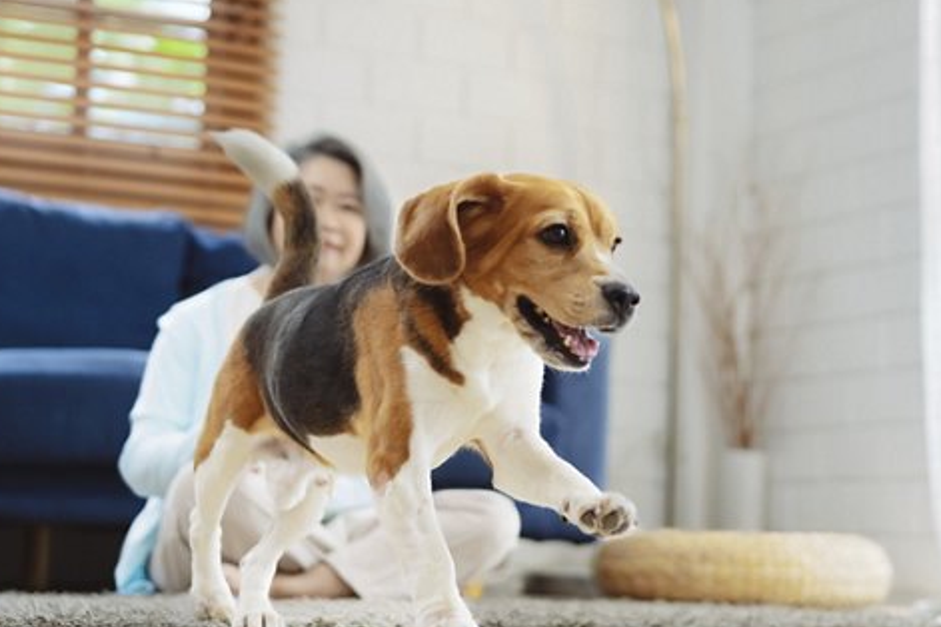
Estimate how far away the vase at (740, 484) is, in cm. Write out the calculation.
Edges: (743, 449), (742, 530)
Real span ≈ 21.3 cm
Span in pixels = √((743 - 742)² + (530 - 449)²) = 81 px
Focal length ≈ 1610 px
Distance from the camera = focal length × real span / span in pixels = 1610 × 21.3 / 81 = 423.4 cm
